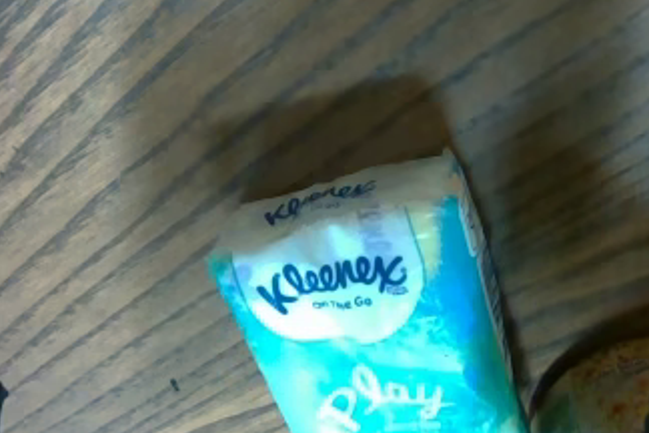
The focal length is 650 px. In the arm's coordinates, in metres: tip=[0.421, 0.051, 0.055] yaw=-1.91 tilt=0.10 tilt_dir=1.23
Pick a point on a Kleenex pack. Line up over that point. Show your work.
Kleenex pack: at (351, 263)
Going straight down, the gripper lands at: (356, 282)
Gap right in the image ≈ -0.001 m
Gap up in the image ≈ 0.004 m
Image right, in the arm's axes = (cos(yaw), sin(yaw)) = (cos(-1.91), sin(-1.91)) = (-0.333, -0.943)
Image up, in the arm's axes = (-sin(yaw), cos(yaw)) = (0.943, -0.333)
Move = gap right × image right + gap up × image up = -0.001 × (-0.333, -0.943) + 0.004 × (0.943, -0.333) = (0.004, 0.000) m
New position = tip + move = (0.421, 0.051) + (0.004, 0.000) = (0.425, 0.051) m
Distance to move = √(0.004² + 0.000²) = 0.004 m
Lined up to begin with (within 0.02 m)? 0.004 < 0.02, so yes
